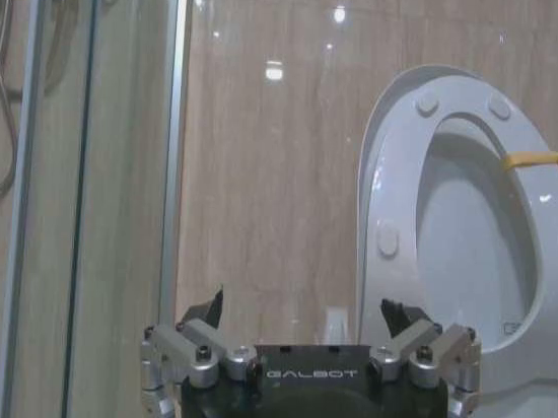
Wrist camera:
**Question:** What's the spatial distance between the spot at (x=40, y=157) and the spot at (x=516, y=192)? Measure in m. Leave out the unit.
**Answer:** 0.733

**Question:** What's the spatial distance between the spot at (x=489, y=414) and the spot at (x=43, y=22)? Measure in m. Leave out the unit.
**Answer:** 0.742

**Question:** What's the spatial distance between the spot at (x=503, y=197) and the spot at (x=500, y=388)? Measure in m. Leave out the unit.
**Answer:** 0.265

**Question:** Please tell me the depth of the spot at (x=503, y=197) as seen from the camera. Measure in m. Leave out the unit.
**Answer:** 0.588

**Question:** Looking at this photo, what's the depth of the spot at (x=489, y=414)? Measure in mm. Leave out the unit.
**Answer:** 471

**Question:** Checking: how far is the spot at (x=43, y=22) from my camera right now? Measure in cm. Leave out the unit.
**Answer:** 43.0

